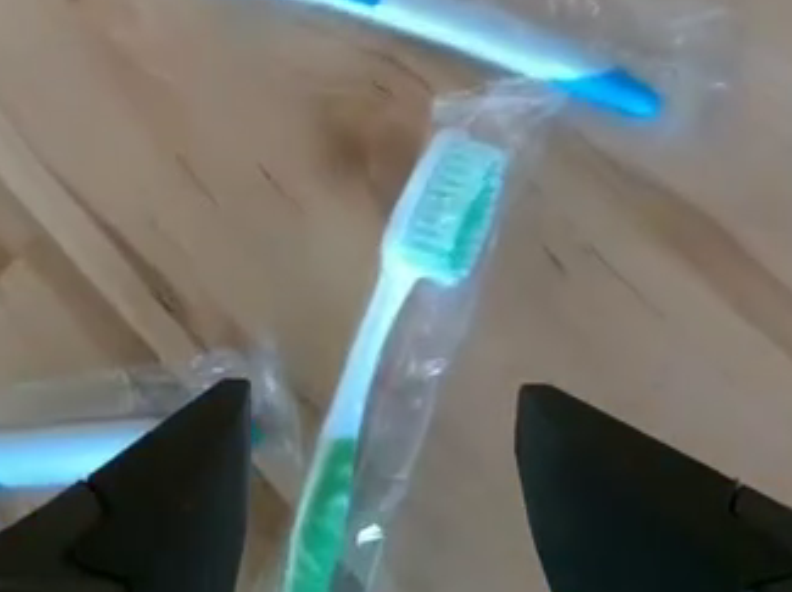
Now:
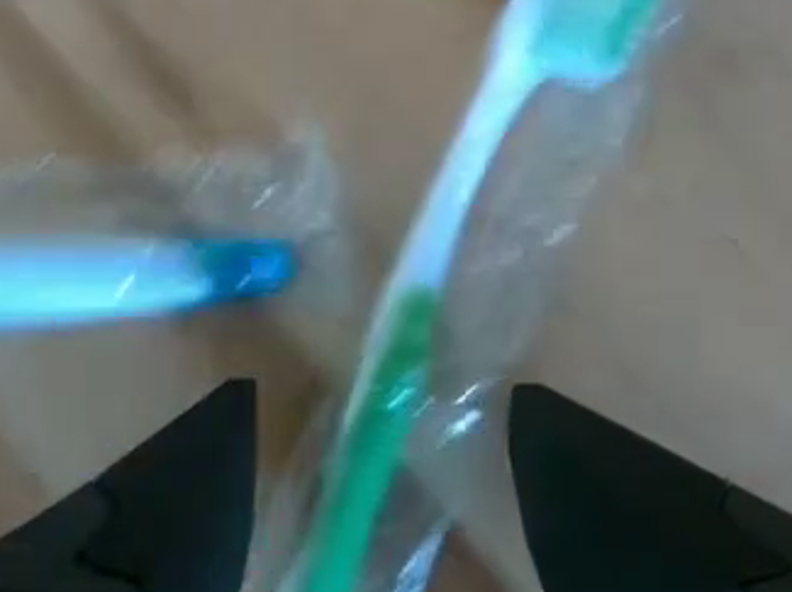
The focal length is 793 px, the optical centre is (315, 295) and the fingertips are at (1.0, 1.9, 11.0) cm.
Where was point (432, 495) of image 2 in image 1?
[359, 581]
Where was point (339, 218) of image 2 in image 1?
[285, 389]
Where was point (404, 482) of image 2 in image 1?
[341, 572]
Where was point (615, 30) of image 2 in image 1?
[461, 245]
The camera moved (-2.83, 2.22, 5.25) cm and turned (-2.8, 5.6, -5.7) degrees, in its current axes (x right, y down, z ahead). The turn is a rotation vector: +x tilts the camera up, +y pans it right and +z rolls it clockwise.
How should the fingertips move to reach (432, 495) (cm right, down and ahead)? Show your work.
Match in image 1: (359, 581)
Lens distortion: small
Without the rotation = (359, 581) rotated by (2.8, -5.6, 5.7) degrees = (255, 537)
Shift in x = 255 - 432 = -177 px
Pixels from centre = 255 - 315 = -60 px
Depth = (focal length · move right - pixels from centre · move ahead) / shift = (793 · (-2.83) - (-60) · 5.25) / (-177) = (-2244.19 - (-315)) / (-177) = -1929.19 / (-177) = 10.9 cm
Right of the camera = (x - centre x) · depth / focal length = (432 - 315) · 10.9 / 793 = 1.6 cm
Down from the camera = (y - centre y) · depth / focal length = (495 - 295) · 10.9 / 793 = 2.7 cm
Offset = (right, down, depth) - fingertips = (1.6, 2.7, 10.9) - (1.0, 1.9, 11.0) = (0.6, 0.8, -0.1) cm
Would the fingertips close on that exact spot? yes
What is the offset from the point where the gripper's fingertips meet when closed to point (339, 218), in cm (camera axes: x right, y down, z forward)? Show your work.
Match in image 1: (285, 389)
Lens distortion: small
Without the rotation = (285, 389) rotated by (2.8, -5.6, 5.7) degrees = (200, 343)
Shift in x = 200 - 339 = -139 px
Pixels from centre = 200 - 315 = -115 px
Depth = (focal length · move right - pixels from centre · move ahead) / shift = (793 · (-2.83) - (-115) · 5.25) / (-139) = (-2244.19 - (-603.75)) / (-139) = -1640.44 / (-139) = 11.8 cm
Right of the camera = (x - centre x) · depth / focal length = (339 - 315) · 11.8 / 793 = 0.4 cm
Down from the camera = (y - centre y) · depth / focal length = (218 - 295) · 11.8 / 793 = -1.1 cm
Offset = (right, down, depth) - fingertips = (0.4, -1.1, 11.8) - (1.0, 1.9, 11.0) = (-0.6, -3.0, 0.8) cm
Would the fingertips close on that exact spot? no
